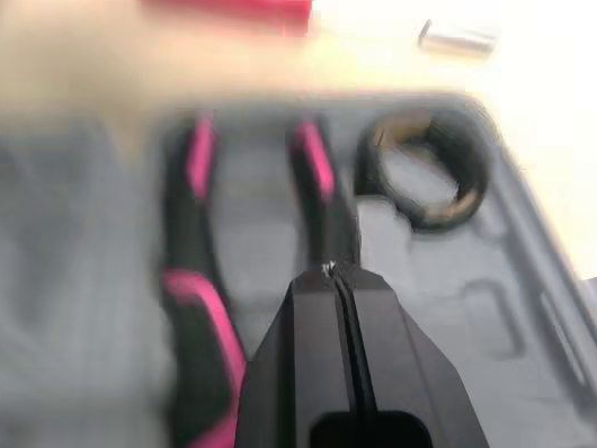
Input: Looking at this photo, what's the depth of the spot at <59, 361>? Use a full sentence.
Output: The camera sees the spot at <59, 361> at a depth of 11.2 cm.
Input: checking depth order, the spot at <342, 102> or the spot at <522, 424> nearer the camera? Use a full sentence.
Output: The nearer to the camera, of the spot at <342, 102> and the spot at <522, 424>, is the spot at <522, 424>.
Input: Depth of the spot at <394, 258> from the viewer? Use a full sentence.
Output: The spot at <394, 258> appears at a camera distance of 13.3 cm.
